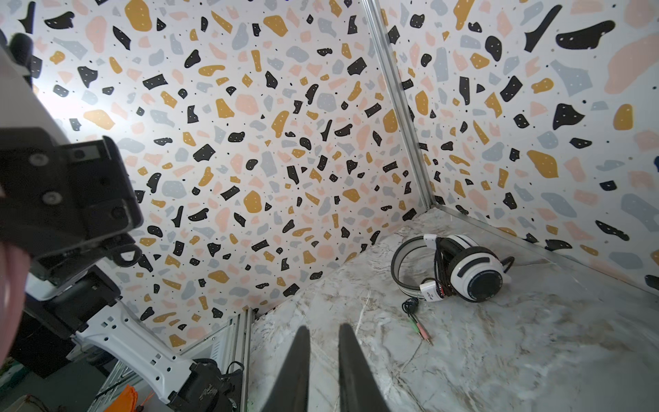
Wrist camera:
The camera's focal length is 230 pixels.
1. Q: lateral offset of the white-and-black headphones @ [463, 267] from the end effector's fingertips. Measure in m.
Just about 0.27 metres right.
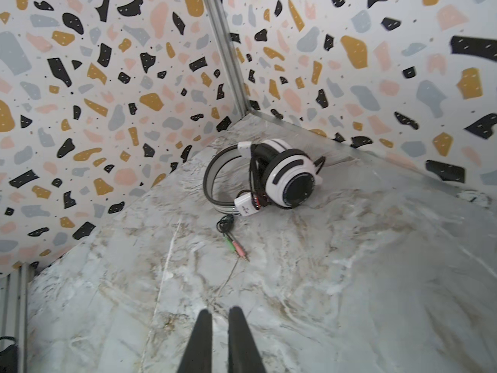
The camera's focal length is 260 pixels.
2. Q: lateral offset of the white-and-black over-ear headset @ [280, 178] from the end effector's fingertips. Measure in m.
Just about 0.11 metres right.
